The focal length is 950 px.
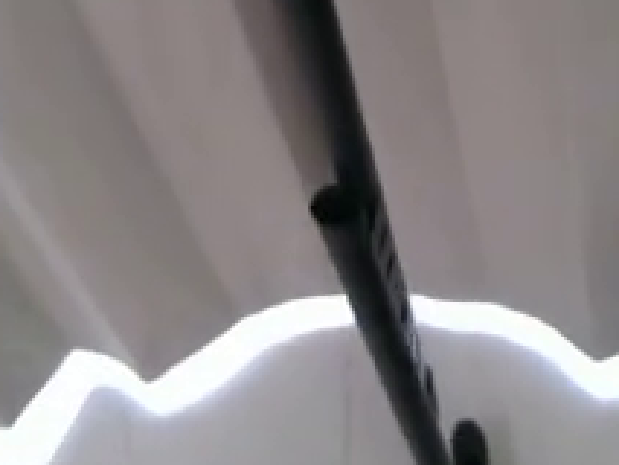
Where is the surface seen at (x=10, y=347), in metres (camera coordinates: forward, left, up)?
(1.172, 0.372, -0.140)

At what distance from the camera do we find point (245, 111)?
93.1 centimetres

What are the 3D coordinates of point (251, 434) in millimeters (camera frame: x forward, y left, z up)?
(1147, 71, -236)

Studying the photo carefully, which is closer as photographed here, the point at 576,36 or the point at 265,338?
the point at 576,36

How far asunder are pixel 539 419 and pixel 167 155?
517mm

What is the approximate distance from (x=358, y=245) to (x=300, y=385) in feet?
2.476

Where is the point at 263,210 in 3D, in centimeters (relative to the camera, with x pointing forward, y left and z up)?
(107.3, 5.5, 2.7)

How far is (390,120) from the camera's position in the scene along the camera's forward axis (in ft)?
3.043

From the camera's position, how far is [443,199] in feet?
3.361

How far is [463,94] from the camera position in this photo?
87.8cm

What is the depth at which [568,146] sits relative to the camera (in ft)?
2.955

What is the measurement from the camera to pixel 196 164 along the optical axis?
0.993 metres

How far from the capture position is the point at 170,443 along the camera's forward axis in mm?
1164

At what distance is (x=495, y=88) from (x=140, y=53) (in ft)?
1.071

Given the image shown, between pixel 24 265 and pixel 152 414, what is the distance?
0.251 meters

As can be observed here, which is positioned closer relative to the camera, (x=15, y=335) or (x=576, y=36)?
(x=576, y=36)

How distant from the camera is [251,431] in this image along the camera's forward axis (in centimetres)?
114.9

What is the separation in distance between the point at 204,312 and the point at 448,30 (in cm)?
52.4

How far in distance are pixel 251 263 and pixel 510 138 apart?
37.7cm

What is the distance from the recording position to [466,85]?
865 millimetres

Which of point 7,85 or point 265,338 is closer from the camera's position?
point 7,85
